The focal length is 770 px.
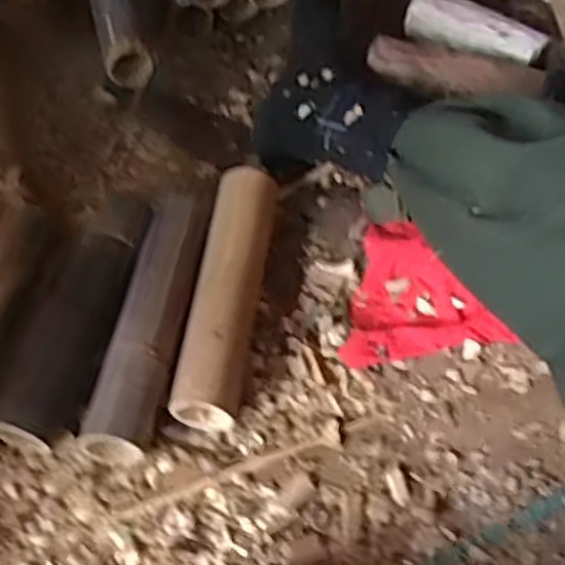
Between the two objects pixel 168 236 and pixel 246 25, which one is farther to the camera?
pixel 246 25

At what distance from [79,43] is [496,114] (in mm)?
527

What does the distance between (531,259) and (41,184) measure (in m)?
0.513

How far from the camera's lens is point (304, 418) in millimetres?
670

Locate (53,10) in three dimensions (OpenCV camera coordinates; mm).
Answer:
(-282, -331, 966)

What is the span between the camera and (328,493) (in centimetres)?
63.4

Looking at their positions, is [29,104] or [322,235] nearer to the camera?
[322,235]

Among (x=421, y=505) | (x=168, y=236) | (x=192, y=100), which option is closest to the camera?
(x=421, y=505)

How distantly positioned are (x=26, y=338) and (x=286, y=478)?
283 millimetres

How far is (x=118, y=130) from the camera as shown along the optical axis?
2.850 feet

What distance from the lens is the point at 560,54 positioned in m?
0.796

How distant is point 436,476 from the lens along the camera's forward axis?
0.643 meters

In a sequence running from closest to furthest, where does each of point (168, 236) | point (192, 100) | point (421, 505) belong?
1. point (421, 505)
2. point (168, 236)
3. point (192, 100)

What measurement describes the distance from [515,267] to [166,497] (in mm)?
337

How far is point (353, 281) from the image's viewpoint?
74.7cm

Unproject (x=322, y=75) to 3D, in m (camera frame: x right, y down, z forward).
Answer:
(0.037, -0.201, 0.788)

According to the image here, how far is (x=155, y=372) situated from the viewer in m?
0.647

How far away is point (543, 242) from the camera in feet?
1.906

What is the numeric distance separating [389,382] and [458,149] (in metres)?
0.206

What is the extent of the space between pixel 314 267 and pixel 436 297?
0.126 metres

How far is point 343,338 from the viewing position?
0.707 m

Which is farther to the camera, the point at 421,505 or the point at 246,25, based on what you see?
the point at 246,25

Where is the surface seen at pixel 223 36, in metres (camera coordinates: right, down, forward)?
(-0.072, -0.287, 0.939)
